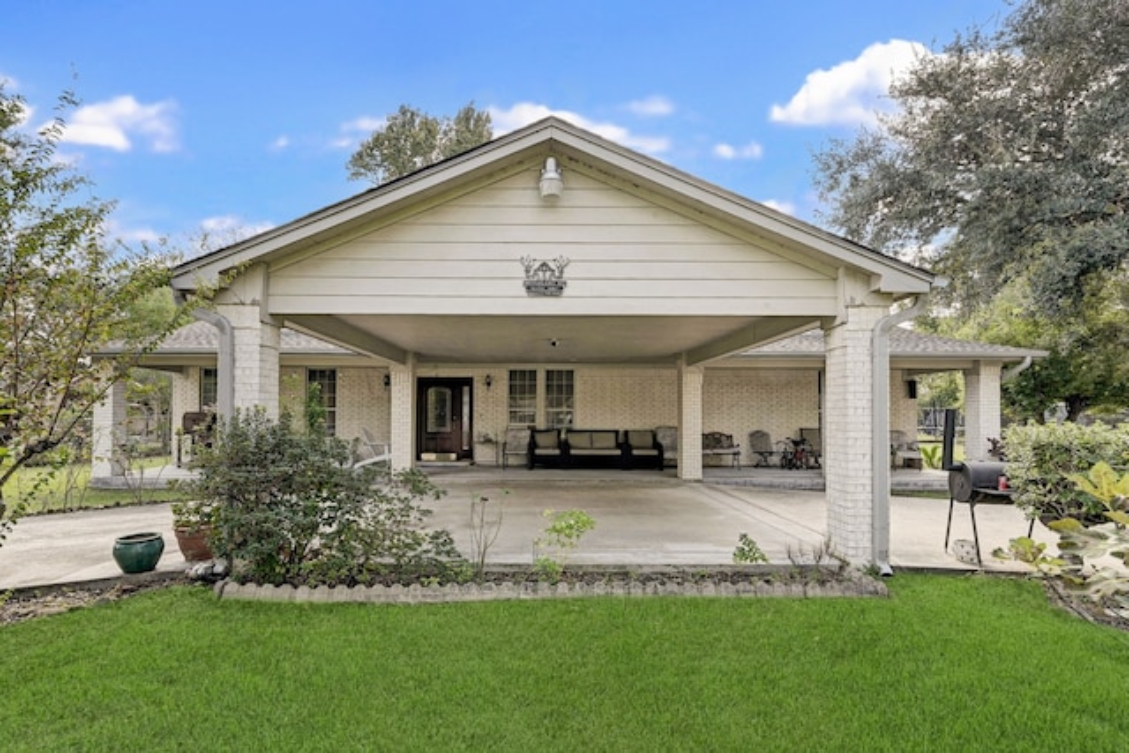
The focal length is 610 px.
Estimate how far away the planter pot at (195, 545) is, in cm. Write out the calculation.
Opposite edges: (174, 530), (212, 558)
Physical size ~ 40.5 cm
Size in the image = sqrt((212 - 174)**2 + (558 - 530)**2) = 47 px
Distance = focal length * physical size / size in the image = 610 * 40.5 / 47 = 525.6 cm
